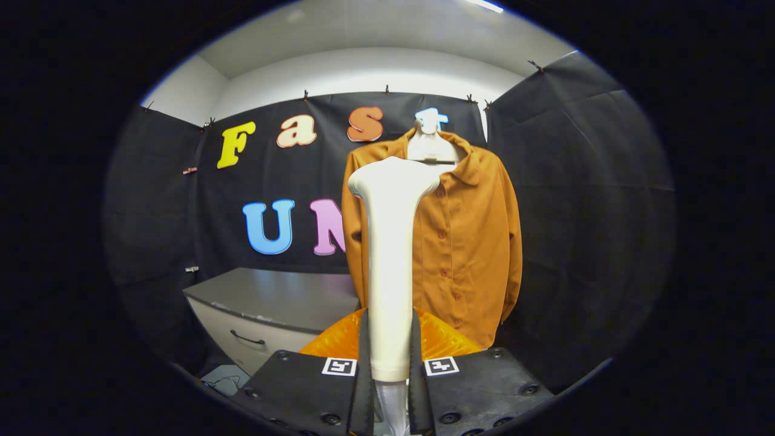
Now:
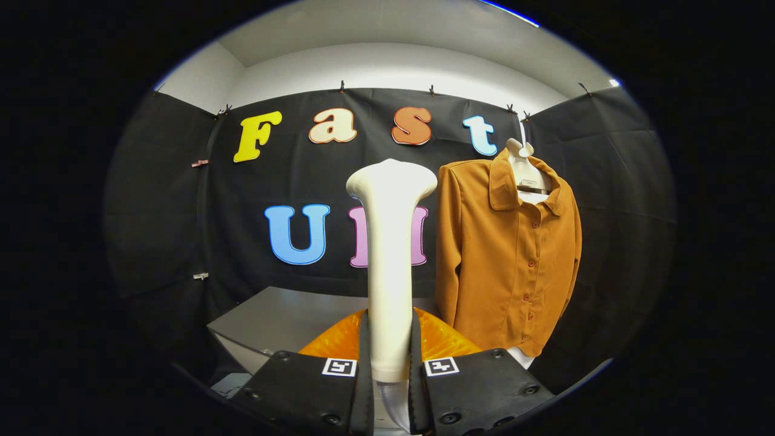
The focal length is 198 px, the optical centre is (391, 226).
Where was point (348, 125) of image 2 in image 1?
[309, 129]
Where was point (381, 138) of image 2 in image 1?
[338, 138]
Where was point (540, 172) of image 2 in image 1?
[453, 145]
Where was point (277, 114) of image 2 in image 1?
[251, 124]
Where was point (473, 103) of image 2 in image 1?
[429, 97]
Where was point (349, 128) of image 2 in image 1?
[310, 132]
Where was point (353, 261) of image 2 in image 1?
[316, 250]
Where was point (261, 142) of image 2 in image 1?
[239, 149]
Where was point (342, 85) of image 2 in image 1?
[306, 94]
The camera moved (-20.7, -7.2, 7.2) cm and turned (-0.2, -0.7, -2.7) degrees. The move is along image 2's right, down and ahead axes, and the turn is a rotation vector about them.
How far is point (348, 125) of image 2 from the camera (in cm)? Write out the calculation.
In image 1: (309, 129)
Lens distortion: too large to triangulate
Depth by eye ≈ 85.3 cm
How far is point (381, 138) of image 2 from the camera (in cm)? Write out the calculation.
In image 1: (338, 138)
Lens distortion: too large to triangulate
Depth by eye ≈ 88.6 cm
